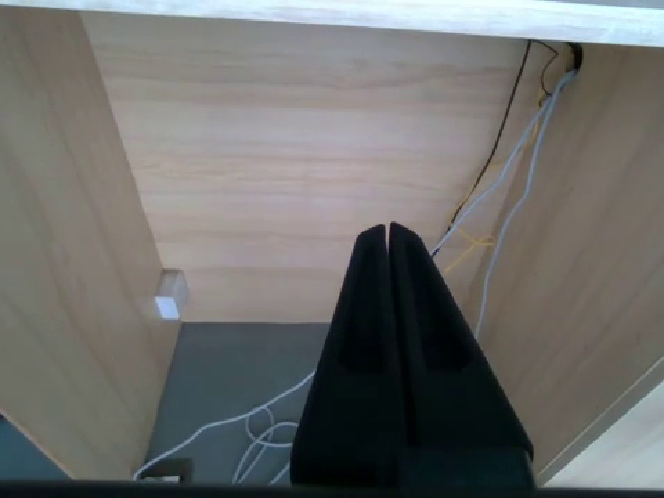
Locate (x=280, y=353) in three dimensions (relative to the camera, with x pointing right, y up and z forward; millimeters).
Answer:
(-127, -270, 1180)

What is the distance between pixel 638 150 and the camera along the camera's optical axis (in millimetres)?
568

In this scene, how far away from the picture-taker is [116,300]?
85.5cm

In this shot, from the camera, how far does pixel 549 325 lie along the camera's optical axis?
751 mm

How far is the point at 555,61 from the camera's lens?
0.724 metres

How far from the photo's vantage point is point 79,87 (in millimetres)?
716

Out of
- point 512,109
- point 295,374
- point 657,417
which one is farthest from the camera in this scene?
point 295,374

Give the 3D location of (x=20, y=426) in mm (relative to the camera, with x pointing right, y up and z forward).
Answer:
(-403, -231, 616)

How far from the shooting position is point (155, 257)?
1.029 m

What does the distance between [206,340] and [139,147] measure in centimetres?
53.7

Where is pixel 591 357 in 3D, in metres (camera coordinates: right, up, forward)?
(0.378, -0.158, 0.643)

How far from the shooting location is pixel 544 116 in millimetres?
779

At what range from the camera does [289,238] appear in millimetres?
1027

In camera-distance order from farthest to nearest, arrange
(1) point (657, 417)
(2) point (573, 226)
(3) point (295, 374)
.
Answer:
1. (3) point (295, 374)
2. (2) point (573, 226)
3. (1) point (657, 417)

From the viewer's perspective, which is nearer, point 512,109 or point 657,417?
point 657,417

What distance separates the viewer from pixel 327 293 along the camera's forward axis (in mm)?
1165

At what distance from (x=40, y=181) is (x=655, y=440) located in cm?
90.8

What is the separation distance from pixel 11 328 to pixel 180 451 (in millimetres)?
566

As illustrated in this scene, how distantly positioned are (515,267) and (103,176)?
0.762 meters

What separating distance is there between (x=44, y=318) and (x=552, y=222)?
2.570ft

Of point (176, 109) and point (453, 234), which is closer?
point (176, 109)

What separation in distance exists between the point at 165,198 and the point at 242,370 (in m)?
0.464

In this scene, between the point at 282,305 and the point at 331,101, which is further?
the point at 282,305
